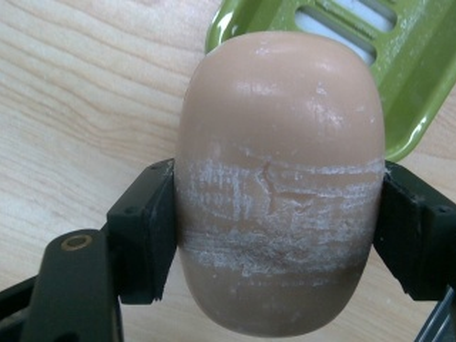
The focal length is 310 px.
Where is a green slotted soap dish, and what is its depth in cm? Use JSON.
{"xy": [408, 64], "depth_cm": 14.1}
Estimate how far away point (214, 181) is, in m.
0.072
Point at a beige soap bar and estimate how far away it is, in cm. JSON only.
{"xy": [280, 177], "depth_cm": 6.9}
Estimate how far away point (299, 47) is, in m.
0.069
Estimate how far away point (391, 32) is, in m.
0.142
